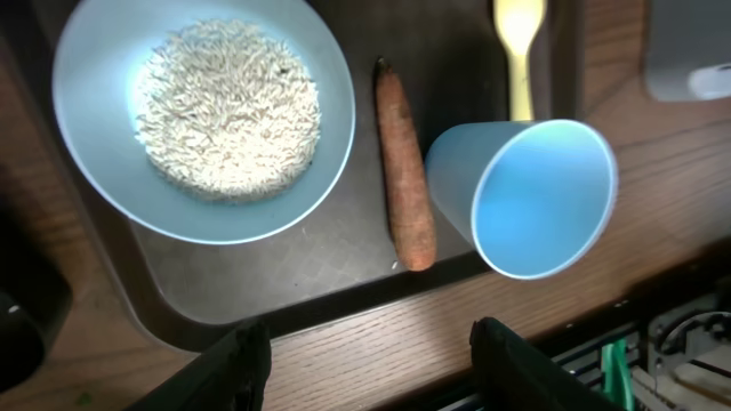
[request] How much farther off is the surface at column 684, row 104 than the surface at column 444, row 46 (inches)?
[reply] 2.3
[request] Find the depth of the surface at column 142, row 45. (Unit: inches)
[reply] 6.7
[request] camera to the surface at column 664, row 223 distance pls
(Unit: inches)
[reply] 12.3
